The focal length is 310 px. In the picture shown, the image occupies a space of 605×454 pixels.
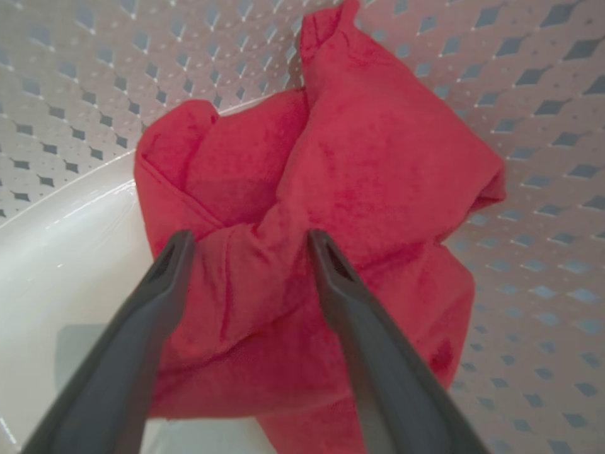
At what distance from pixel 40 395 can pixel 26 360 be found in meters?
0.018

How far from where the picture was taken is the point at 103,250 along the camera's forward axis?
0.461ft

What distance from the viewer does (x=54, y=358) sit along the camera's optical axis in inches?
5.22

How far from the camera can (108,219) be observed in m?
0.143

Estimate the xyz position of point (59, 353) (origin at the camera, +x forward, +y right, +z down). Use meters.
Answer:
(0.133, -0.116, 0.062)

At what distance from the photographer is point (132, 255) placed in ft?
0.474

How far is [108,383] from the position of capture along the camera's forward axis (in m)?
0.054

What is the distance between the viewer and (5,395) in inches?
4.97

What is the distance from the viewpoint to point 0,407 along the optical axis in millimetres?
125

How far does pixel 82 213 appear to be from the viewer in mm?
140

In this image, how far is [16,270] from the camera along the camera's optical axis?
12.9 centimetres

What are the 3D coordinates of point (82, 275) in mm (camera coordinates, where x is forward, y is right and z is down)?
(137, -107, 24)

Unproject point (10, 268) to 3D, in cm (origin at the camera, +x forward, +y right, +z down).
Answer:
(12.8, -14.0, 2.0)
